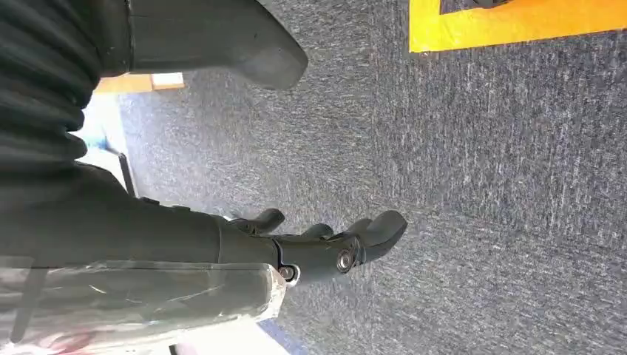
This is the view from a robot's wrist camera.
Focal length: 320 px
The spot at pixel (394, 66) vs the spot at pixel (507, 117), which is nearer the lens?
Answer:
The spot at pixel (507, 117).
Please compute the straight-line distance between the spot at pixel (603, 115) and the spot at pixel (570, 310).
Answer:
Approximately 32.3 cm.
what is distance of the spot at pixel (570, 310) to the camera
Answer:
Approximately 52.9 cm.
